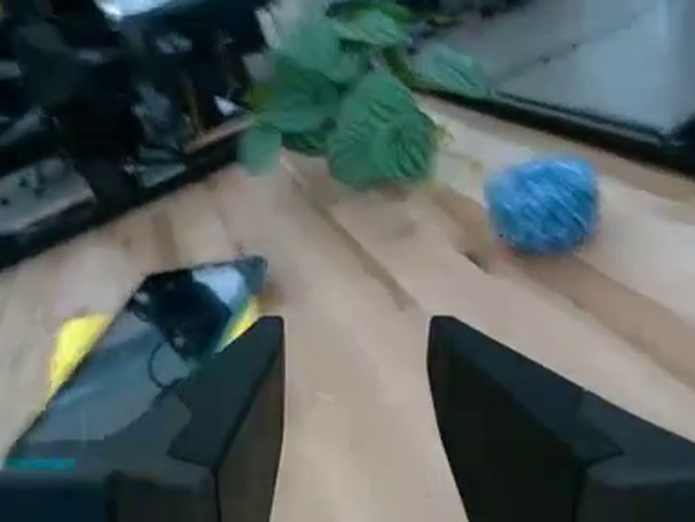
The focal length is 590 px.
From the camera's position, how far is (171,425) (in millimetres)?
64

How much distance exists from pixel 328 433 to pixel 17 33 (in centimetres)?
37.0

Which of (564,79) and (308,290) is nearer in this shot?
(308,290)

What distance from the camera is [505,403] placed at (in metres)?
0.08

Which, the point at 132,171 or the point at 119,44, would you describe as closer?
the point at 119,44

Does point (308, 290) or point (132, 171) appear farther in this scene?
point (132, 171)

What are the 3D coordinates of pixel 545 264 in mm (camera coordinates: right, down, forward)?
(115, 2, 355)

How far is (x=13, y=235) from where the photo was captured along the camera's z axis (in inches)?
26.15

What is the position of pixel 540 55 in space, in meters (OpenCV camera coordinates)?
(1.008, -1.077, 3.156)

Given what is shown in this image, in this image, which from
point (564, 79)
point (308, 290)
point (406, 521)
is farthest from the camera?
point (564, 79)

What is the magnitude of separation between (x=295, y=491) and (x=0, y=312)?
1.390 feet

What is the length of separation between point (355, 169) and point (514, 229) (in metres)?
0.17

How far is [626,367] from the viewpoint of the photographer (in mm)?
274

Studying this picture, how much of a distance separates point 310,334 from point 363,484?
12.2 centimetres

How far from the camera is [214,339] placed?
1.201 ft

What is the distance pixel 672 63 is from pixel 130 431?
122.77 inches

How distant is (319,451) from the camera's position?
0.948 ft

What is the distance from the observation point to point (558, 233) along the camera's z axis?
13.61 inches

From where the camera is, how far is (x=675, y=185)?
0.38 m

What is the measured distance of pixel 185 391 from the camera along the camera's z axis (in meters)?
0.07

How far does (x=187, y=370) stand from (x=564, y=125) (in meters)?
0.34

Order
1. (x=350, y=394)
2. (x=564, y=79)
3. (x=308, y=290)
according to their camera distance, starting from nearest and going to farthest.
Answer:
(x=350, y=394) → (x=308, y=290) → (x=564, y=79)

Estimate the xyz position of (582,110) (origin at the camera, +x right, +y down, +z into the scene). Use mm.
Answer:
(182, -117, 471)
